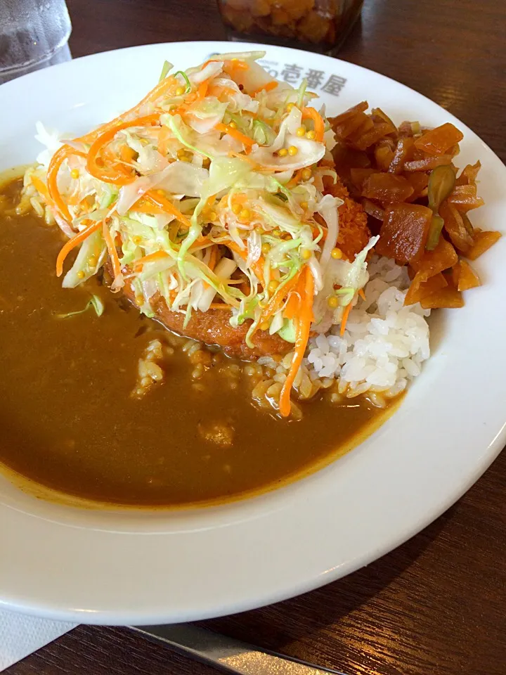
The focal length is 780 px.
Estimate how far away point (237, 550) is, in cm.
23.0
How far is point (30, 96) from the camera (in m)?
0.38
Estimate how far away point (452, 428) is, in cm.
25.2
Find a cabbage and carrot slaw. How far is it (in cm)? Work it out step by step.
Pixel: (212, 204)
Edge pixels: (63, 142), (367, 280)
Span in the image = √((367 − 63)² + (280 − 142)²) = 334 px
True span ≈ 12.3 cm
Depth = focal length × true span / span in the image = 780 × 12.3 / 334 = 28.7 cm
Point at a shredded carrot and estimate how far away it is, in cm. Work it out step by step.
Pixel: (299, 339)
Edge pixels: (284, 415), (310, 269)
Span in the image = √((310 − 284)² + (415 − 269)²) = 148 px
True span ≈ 5.4 cm
Depth = focal length × true span / span in the image = 780 × 5.4 / 148 = 28.5 cm
